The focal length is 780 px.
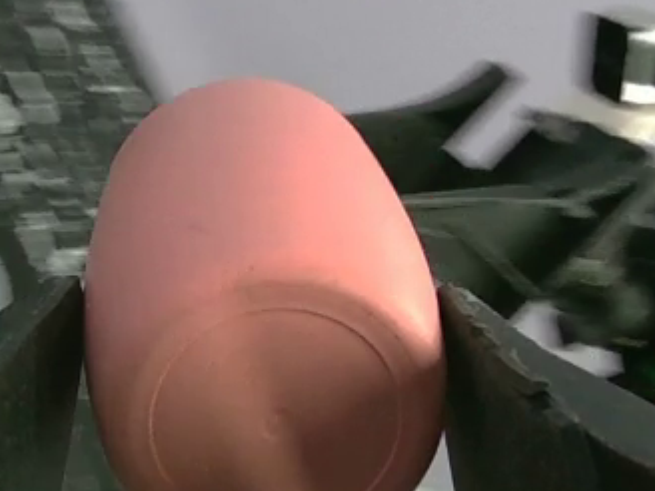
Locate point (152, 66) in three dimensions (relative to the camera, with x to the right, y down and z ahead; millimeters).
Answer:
(-198, -202, 860)

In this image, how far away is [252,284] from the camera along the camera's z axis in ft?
0.350

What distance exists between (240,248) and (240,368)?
0.055 ft

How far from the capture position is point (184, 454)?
11.3cm

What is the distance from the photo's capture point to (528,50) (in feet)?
2.525

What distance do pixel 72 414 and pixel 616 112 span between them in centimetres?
32.6

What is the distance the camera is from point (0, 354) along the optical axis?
10.0 cm

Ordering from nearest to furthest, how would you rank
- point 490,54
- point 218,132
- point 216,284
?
point 216,284, point 218,132, point 490,54

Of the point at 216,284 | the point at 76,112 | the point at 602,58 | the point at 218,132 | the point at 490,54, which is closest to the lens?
the point at 216,284

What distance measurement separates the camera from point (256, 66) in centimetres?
87.9

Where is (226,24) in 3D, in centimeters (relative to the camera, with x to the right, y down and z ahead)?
(-11.7, -25.5, 88.1)

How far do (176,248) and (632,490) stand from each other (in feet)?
0.222

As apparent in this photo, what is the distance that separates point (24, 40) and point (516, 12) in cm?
47.0

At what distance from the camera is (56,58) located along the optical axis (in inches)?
28.35

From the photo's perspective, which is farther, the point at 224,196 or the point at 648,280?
the point at 648,280

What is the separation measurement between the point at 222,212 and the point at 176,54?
843 millimetres

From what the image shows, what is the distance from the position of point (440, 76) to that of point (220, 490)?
0.734 metres

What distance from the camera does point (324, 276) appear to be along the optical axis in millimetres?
109

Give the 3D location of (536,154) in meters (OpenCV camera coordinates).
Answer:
(0.102, -0.045, 0.389)

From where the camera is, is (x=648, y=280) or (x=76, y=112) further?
(x=76, y=112)

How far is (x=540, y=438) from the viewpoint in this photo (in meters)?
0.094

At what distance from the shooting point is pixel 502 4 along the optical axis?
768mm
